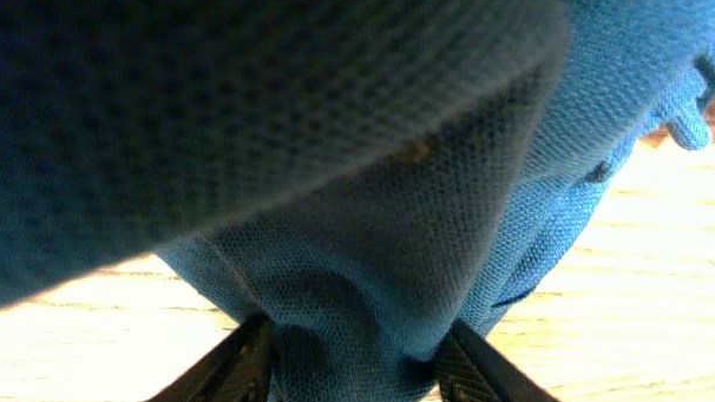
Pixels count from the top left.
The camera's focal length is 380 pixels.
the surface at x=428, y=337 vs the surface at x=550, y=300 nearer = surface at x=428, y=337
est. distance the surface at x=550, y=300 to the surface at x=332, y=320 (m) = 0.068
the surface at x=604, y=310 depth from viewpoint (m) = 0.115
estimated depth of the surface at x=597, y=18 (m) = 0.075
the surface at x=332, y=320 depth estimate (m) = 0.087
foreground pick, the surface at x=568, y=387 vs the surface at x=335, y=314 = surface at x=335, y=314
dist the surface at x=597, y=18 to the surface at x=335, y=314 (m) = 0.082
